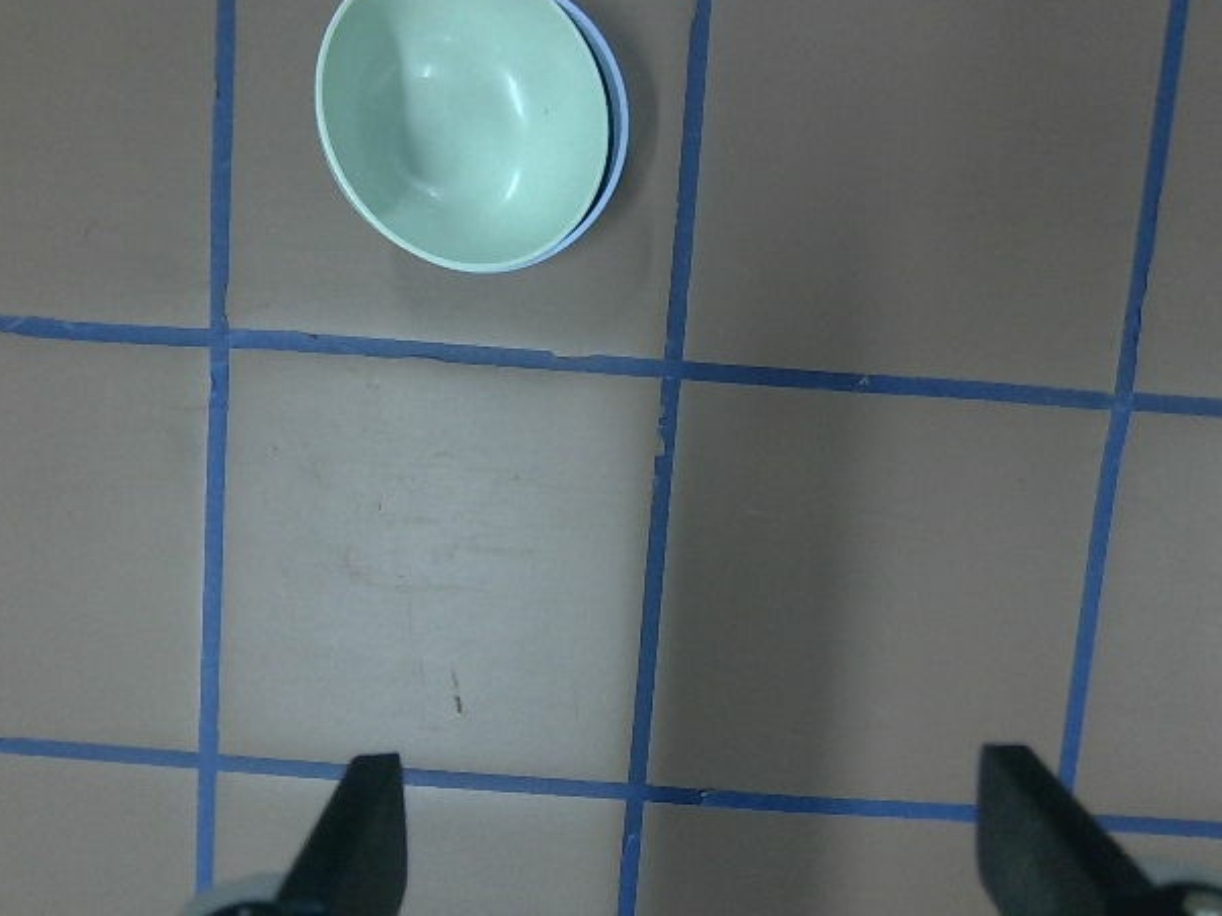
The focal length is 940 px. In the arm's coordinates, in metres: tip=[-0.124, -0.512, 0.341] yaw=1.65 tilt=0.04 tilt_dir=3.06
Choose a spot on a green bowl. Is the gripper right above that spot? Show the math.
Green bowl: at (465, 124)
Going straight down, the gripper lands at: (636, 489)
Error right in the image ≈ -0.083 m
Error up in the image ≈ 0.190 m
Image right, in the arm's axes = (cos(yaw), sin(yaw)) = (cos(1.65), sin(1.65)) = (-0.079, 0.997)
Image up, in the arm's axes = (-sin(yaw), cos(yaw)) = (-0.997, -0.079)
Move = error right * image right + error up * image up = -0.083 * (-0.079, 0.997) + 0.190 * (-0.997, -0.079) = (-0.183, -0.098) m
Goal = tip + move = (-0.124, -0.512) + (-0.183, -0.098) = (-0.307, -0.610) m
Distance to move = sqrt((-0.183)^2 + (-0.098)^2) = 0.208 m
Lined up (within 0.02 m)? 0.208 >= 0.02, so no
